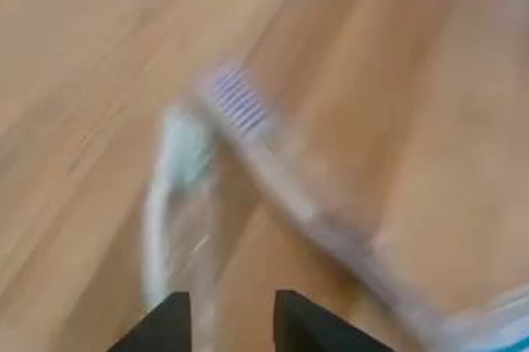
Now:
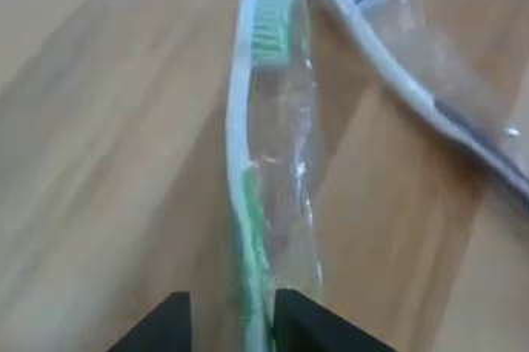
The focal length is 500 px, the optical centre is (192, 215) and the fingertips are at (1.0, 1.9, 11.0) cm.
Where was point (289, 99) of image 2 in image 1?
[190, 217]
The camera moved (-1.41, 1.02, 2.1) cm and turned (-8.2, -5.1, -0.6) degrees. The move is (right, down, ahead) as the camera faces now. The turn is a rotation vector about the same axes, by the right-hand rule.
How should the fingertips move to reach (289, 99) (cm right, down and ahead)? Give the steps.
Same point in image 1: (190, 217)
Lens distortion: small
Without the rotation = (190, 217) rotated by (8.2, 5.1, 0.6) degrees = (235, 145)
Shift in x = 235 - 289 = -54 px
Pixels from centre = 235 - 192 = 43 px
Depth = (focal length * move right - pixels from centre * move ahead) / shift = (500 * (-1.41) - 43 * 2.1) / (-54) = (-705 - 90.3) / (-54) = -795.3 / (-54) = 14.7 cm
Right of the camera = (x - centre x) * depth / focal length = (289 - 192) * 14.7 / 500 = 2.9 cm
Down from the camera = (y - centre y) * depth / focal length = (99 - 215) * 14.7 / 500 = -3.4 cm
From the fingertips = (right, down, depth) - fingertips = (2.9, -3.4, 14.7) - (1.0, 1.9, 11.0) = (1.9, -5.3, 3.7) cm
Between the fingers? no
